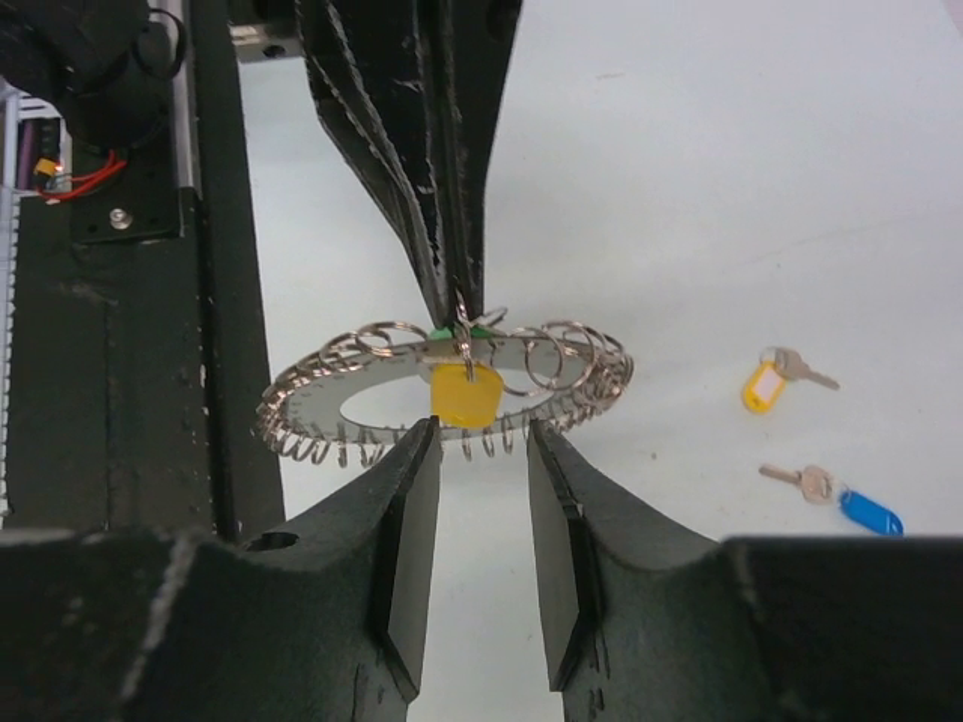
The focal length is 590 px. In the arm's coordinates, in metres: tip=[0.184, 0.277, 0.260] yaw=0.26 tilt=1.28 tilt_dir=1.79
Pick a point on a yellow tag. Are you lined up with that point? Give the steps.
Yellow tag: at (464, 394)
Spot straight below the gripper: (441, 536)
Gap right in the picture ≈ -0.003 m
Gap up in the picture ≈ 0.018 m
Picture right, in the arm's axes = (cos(yaw), sin(yaw)) = (cos(0.26), sin(0.26)) = (0.966, 0.257)
Picture up, in the arm's axes = (-sin(yaw), cos(yaw)) = (-0.257, 0.966)
Move = gap right × picture right + gap up × picture up = -0.003 × (0.966, 0.257) + 0.018 × (-0.257, 0.966) = (-0.008, 0.017) m
New position = tip + move = (0.184, 0.277) + (-0.008, 0.017) = (0.176, 0.294) m
Distance to move = √((-0.008)² + 0.017²) = 0.019 m
Lined up (within 0.02 m)? 0.019 < 0.02, so yes
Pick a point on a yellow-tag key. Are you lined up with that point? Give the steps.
Yellow-tag key: at (771, 384)
Spot straight below the gripper: (441, 536)
Gap right in the picture ≈ 0.238 m
Gap up in the picture ≈ 0.108 m
Picture right, in the arm's axes = (cos(yaw), sin(yaw)) = (cos(0.26), sin(0.26)) = (0.966, 0.257)
Picture up, in the arm's axes = (-sin(yaw), cos(yaw)) = (-0.257, 0.966)
Move = gap right × picture right + gap up × picture up = 0.238 × (0.966, 0.257) + 0.108 × (-0.257, 0.966) = (0.202, 0.165) m
New position = tip + move = (0.184, 0.277) + (0.202, 0.165) = (0.386, 0.442) m
Distance to move = √(0.202² + 0.165²) = 0.261 m
Lined up (within 0.02 m)? 0.261 ≥ 0.02, so no
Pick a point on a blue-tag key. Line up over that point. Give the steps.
Blue-tag key: at (858, 512)
Spot straight below the gripper: (441, 536)
Gap right in the picture ≈ 0.286 m
Gap up in the picture ≈ 0.017 m
Picture right, in the arm's axes = (cos(yaw), sin(yaw)) = (cos(0.26), sin(0.26)) = (0.966, 0.257)
Picture up, in the arm's axes = (-sin(yaw), cos(yaw)) = (-0.257, 0.966)
Move = gap right × picture right + gap up × picture up = 0.286 × (0.966, 0.257) + 0.017 × (-0.257, 0.966) = (0.272, 0.090) m
New position = tip + move = (0.184, 0.277) + (0.272, 0.090) = (0.456, 0.367) m
Distance to move = √(0.272² + 0.090²) = 0.287 m
Already lined up (within 0.02 m)? 0.287 ≥ 0.02, so no
